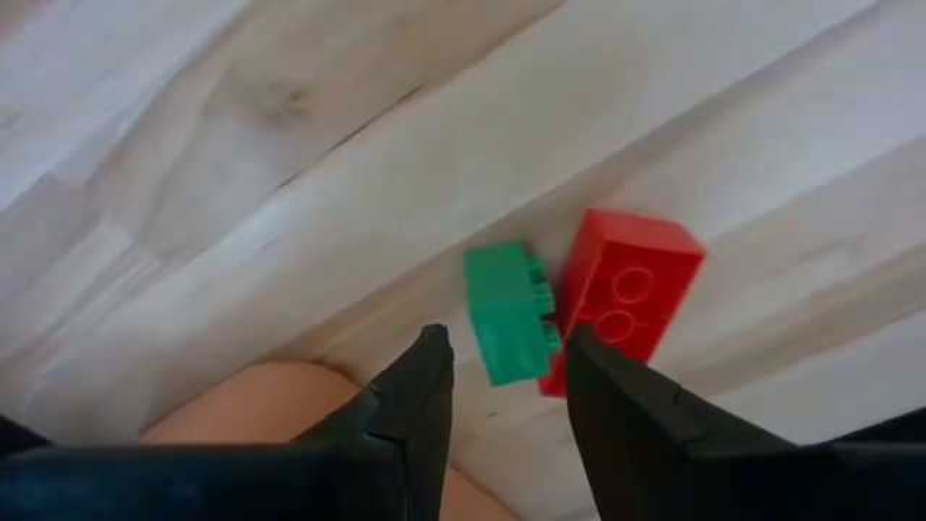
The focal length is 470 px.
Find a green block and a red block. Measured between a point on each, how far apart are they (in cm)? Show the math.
Green block: pixel (510, 295), depth ≈ 13.2 cm
Red block: pixel (638, 253), depth ≈ 13.3 cm
Gap across the image ≈ 3.9 cm
Depth gap = 13.3 − 13.2 = 0.1 cm
Total distance = √(gap across the image² + depth gap²) = √(3.9² + 0.1²) = 3.9 cm
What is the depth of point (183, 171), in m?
0.136
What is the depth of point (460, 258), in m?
0.157
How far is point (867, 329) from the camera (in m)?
0.182
